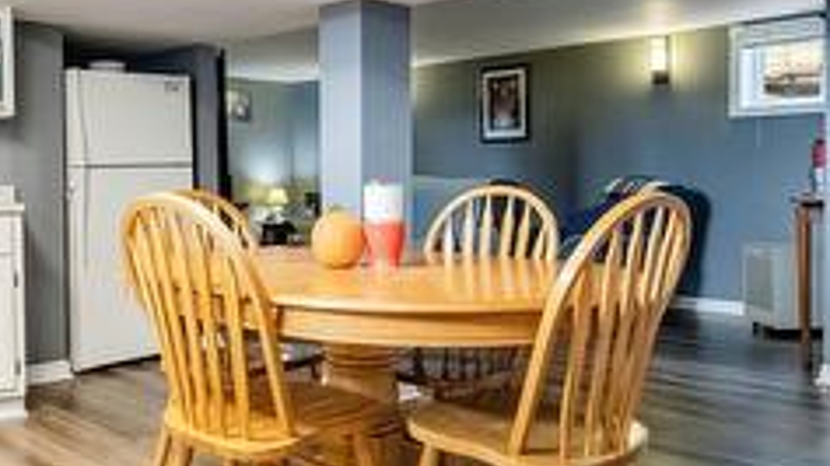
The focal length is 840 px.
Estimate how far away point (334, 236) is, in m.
2.359
